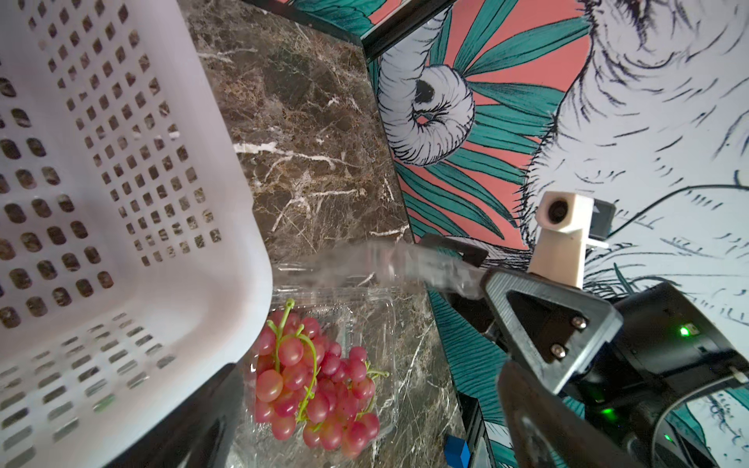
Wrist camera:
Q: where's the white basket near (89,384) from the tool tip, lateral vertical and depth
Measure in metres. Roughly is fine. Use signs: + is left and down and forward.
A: [+0.12, +0.02, +0.01]
